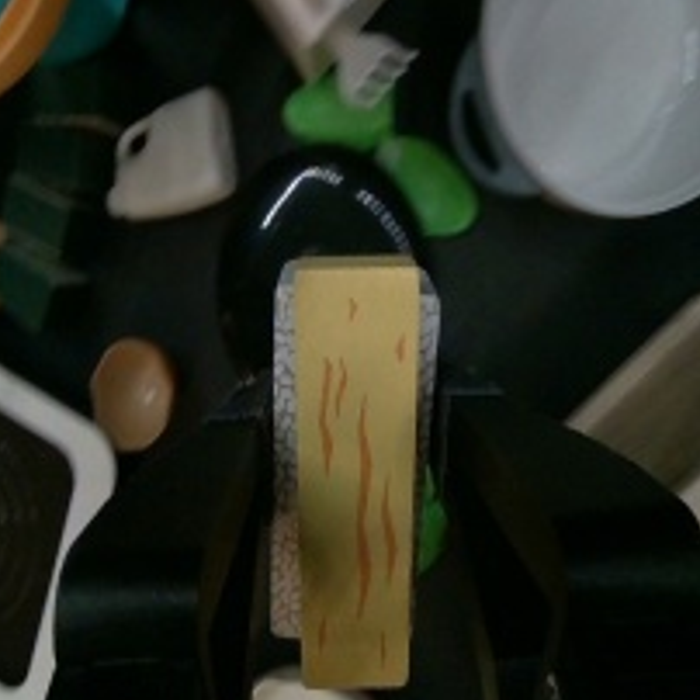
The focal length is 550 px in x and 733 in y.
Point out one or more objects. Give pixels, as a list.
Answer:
- egg sushi (355,476)
- pot (646,53)

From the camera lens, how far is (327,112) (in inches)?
12.37

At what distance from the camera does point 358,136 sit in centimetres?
31.4

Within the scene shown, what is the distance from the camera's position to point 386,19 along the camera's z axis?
0.319 m

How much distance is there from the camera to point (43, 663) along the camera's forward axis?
1.218 ft

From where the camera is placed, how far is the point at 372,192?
310mm
